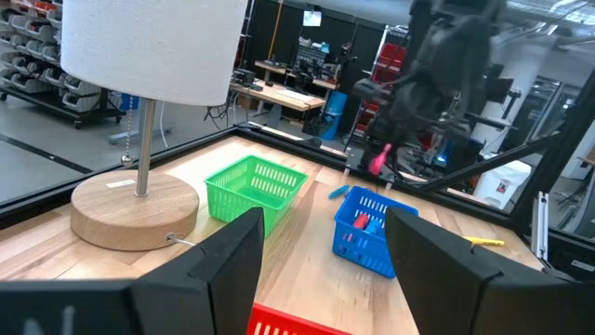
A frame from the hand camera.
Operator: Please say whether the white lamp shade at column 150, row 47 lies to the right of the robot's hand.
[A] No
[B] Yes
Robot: [A]
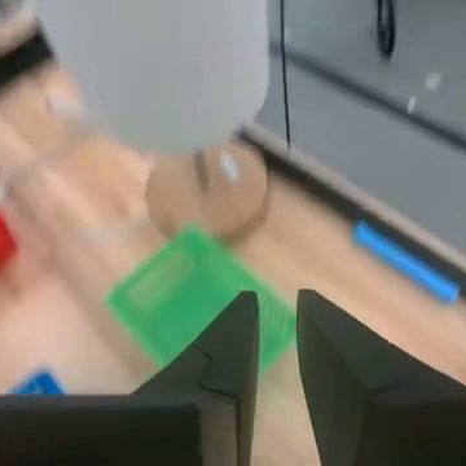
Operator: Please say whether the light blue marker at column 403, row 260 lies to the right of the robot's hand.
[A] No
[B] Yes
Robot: [B]
